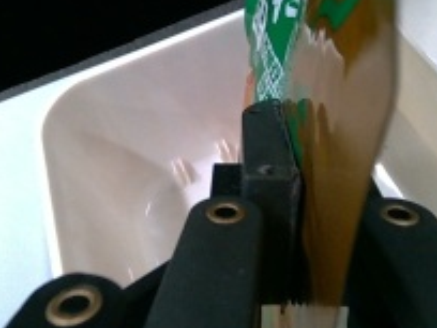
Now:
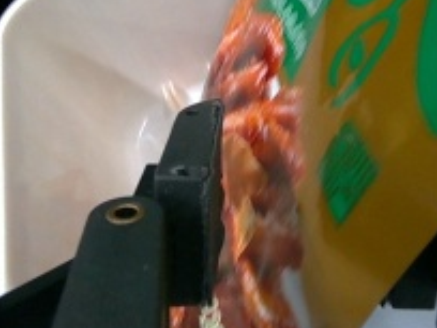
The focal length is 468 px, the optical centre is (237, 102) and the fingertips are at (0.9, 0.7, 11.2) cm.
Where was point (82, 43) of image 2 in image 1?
[104, 129]
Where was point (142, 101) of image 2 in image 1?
[151, 175]
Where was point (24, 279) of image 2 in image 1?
out of view
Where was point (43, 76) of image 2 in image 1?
[70, 164]
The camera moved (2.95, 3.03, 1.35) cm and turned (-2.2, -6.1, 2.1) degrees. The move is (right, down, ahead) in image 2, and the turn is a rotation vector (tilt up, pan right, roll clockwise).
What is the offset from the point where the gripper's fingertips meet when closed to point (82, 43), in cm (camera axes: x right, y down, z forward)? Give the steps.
Match in image 1: (104, 129)
Lens distortion: small
Corrected for the turn = (104, 129) rotated by (2.2, 6.1, -2.1) degrees = (157, 114)
Parallax in x = 157 − 82 = 75 px
Pixels from centre = 157 − 237 = -80 px
Depth = (focal length × move right − pixels from centre × move ahead) ÷ parallax = (468 × 2.95 − (-80) × 1.35) ÷ 75 = (1380.6 − (-108)) ÷ 75 = 1488.6 ÷ 75 = 19.8 cm
Right of the camera = (x − centre x) × depth ÷ focal length = (82 − 237) × 19.8 ÷ 468 = -6.6 cm
Down from the camera = (y − centre y) × depth ÷ focal length = (43 − 102) × 19.8 ÷ 468 = -2.5 cm
Offset = (right, down, depth) − fingertips = (-6.6, -2.5, 19.8) − (0.9, 0.7, 11.2) = (-7.5, -3.2, 8.6) cm
Would closing now pinch that exact spot? no
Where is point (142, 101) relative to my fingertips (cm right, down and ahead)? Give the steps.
Match in image 1: (151, 175)
Lens distortion: small
Corrected for the turn = (151, 175) rotated by (2.2, 6.1, -2.1) degrees = (204, 158)
Parallax in x = 204 − 142 = 62 px
Pixels from centre = 204 − 237 = -33 px
Depth = (focal length × move right − pixels from centre × move ahead) ÷ parallax = (468 × 2.95 − (-33) × 1.35) ÷ 62 = (1380.6 − (-44.55)) ÷ 62 = 1425.15 ÷ 62 = 23.0 cm
Right of the camera = (x − centre x) × depth ÷ focal length = (142 − 237) × 23.0 ÷ 468 = -4.7 cm
Down from the camera = (y − centre y) × depth ÷ focal length = (101 − 102) × 23.0 ÷ 468 = 0.0 cm
Offset = (right, down, depth) − fingertips = (-4.7, 0.0, 23.0) − (0.9, 0.7, 11.2) = (-5.6, -0.7, 11.8) cm
Would closing now pinch that exact spot? no
